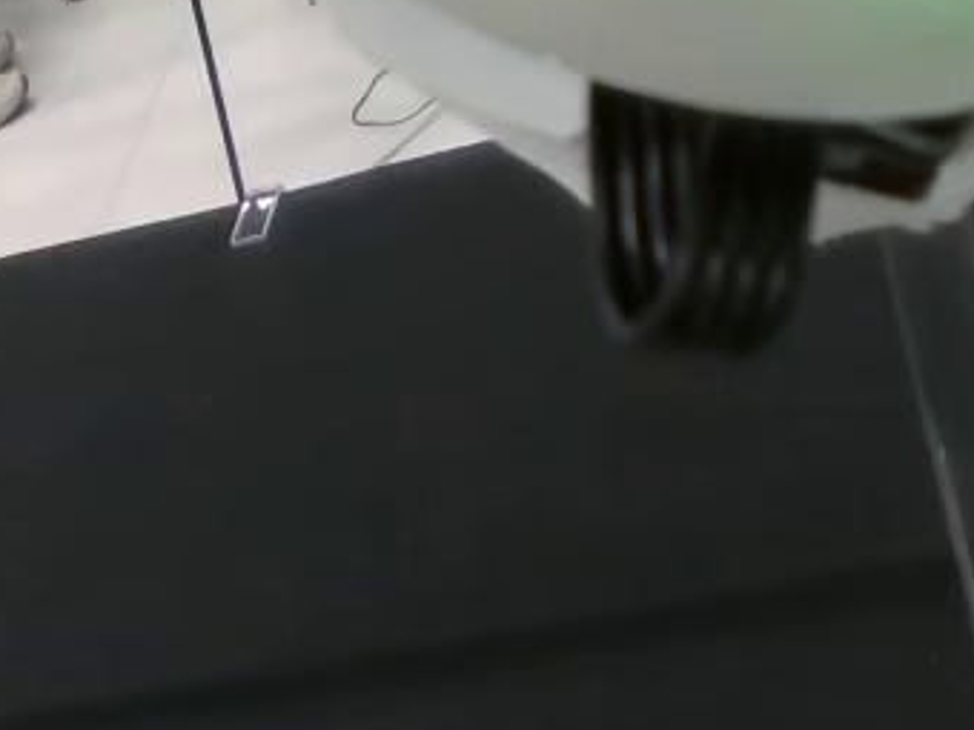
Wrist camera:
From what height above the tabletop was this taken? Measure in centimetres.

The camera is at 39.2 cm.

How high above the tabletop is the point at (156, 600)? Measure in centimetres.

It's 0.0 cm up.

